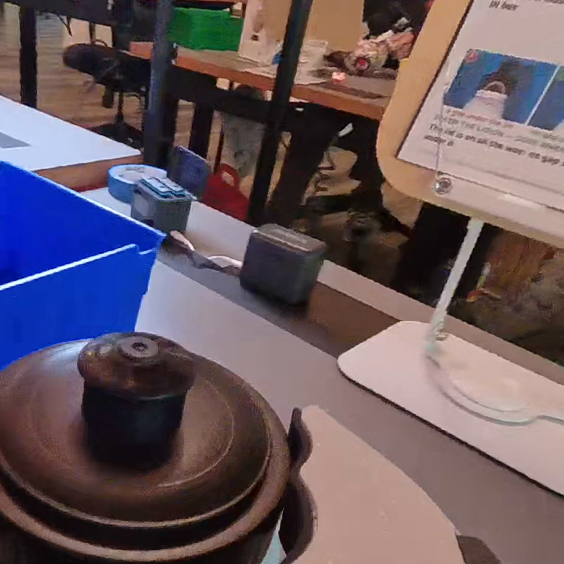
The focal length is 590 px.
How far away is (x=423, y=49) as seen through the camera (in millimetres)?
552

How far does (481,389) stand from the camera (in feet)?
1.88

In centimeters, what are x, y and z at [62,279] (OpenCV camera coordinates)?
(-14.9, -0.4, 39.3)

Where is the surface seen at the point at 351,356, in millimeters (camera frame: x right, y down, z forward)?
(61, 73, 583)

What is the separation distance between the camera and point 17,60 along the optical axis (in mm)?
5079

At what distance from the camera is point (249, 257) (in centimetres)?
66.6

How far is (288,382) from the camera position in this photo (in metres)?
0.53

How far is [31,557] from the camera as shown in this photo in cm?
8.6

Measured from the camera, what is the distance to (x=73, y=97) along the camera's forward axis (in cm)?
402.5

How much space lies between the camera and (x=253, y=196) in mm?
1857

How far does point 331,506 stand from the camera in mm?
94
